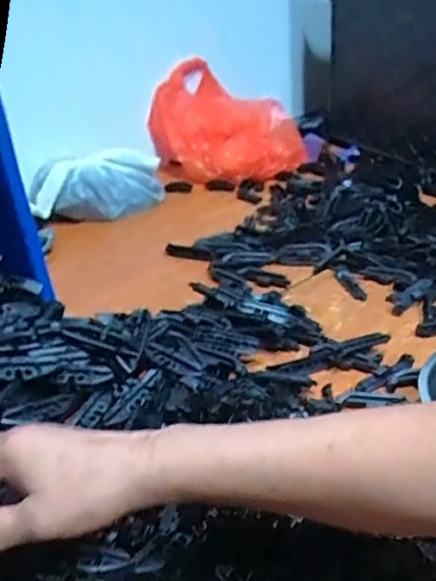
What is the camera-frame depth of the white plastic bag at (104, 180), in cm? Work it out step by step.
Edges: (28, 202), (159, 176)
Real size parallel to the image plane ≈ 21.7 cm
Apparent size = √((159 - 28)² + (202 - 176)²) = 134 px
Focal length ≈ 600 px
Distance = focal length · real size / apparent size = 600 · 21.7 / 134 = 97.2 cm
